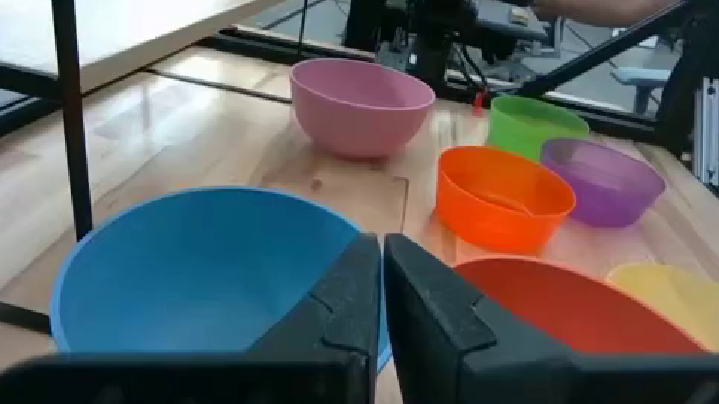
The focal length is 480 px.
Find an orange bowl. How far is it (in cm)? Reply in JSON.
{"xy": [490, 176], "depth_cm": 46.6}
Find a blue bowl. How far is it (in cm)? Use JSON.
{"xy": [186, 276], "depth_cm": 27.0}
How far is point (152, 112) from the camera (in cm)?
51.7
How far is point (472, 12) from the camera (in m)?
0.662
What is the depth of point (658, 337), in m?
0.238
